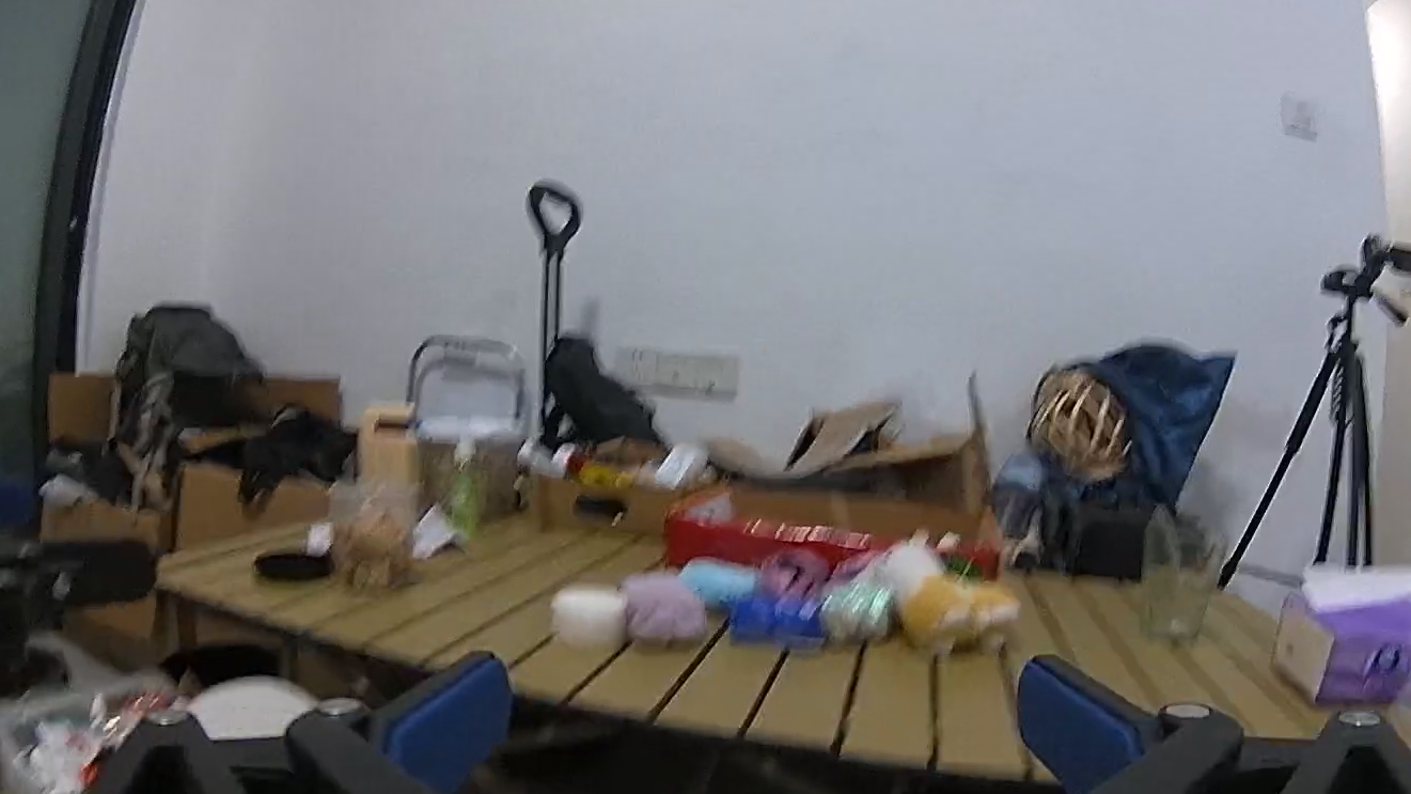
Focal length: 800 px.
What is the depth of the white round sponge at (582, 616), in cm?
62.7
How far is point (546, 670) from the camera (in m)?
0.531
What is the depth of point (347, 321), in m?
1.684
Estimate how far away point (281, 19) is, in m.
1.634
